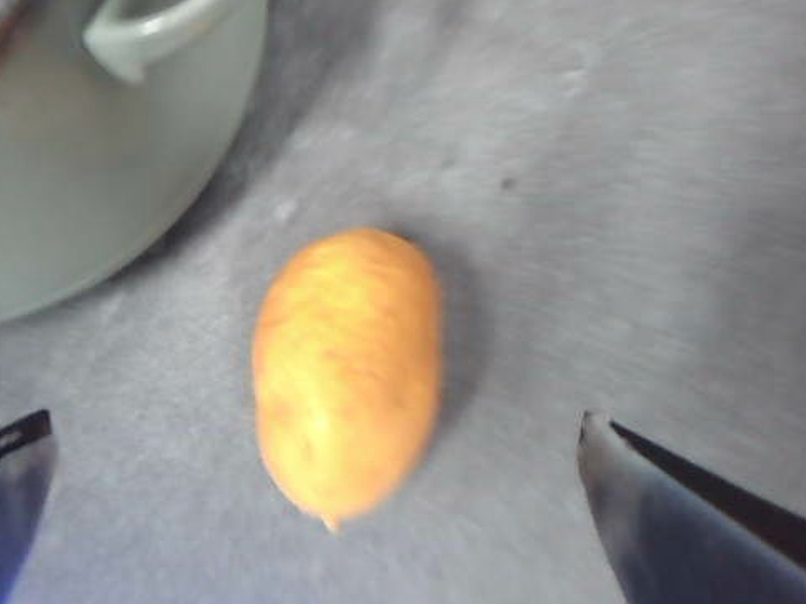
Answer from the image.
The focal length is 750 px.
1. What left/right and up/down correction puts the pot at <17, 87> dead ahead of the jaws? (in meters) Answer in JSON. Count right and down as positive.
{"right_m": -0.074, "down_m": -0.051}
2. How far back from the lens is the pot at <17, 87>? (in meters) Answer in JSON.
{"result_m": 0.184}
